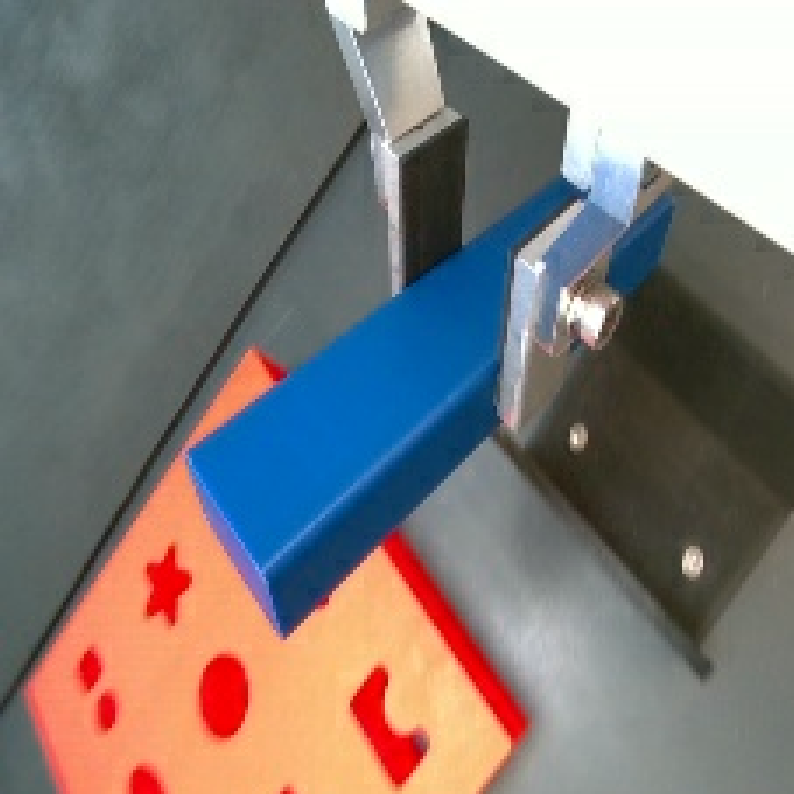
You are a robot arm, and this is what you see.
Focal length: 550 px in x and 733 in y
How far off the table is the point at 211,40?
7.9 centimeters
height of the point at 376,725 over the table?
3.5 centimeters
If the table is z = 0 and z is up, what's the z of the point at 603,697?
0.0 centimeters
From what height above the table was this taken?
31.7 centimeters
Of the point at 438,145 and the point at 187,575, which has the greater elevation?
The point at 438,145
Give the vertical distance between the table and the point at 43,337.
7.4 centimeters
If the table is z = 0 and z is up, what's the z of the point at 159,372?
2.5 centimeters
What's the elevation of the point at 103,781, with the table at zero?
5.0 centimeters
